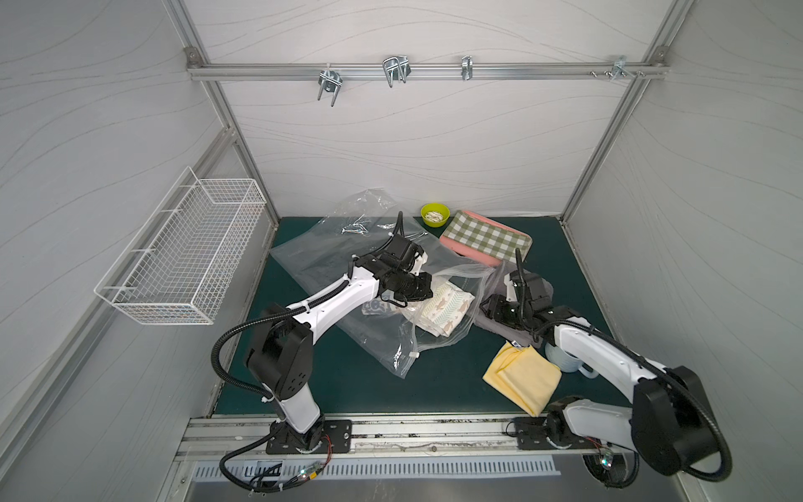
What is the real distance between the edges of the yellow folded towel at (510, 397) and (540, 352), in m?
0.160
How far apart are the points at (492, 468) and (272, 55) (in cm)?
117.6
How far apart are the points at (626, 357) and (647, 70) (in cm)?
77.0
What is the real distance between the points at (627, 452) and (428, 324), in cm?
55.8
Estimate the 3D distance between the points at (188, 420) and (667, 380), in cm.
101.9
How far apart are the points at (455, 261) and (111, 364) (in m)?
0.879
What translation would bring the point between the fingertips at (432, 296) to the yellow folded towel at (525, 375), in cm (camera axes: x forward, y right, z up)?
-0.9, 25.7, -21.7
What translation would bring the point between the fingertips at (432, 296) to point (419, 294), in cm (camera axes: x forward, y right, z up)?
-9.7, -3.8, 2.0
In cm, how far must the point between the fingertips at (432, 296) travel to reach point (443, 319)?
11.0
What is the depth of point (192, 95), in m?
0.792
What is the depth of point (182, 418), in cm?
74.6
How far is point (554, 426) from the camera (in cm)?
67.2
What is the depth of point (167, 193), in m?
0.672
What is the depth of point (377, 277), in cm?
60.4
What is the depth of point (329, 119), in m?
0.954
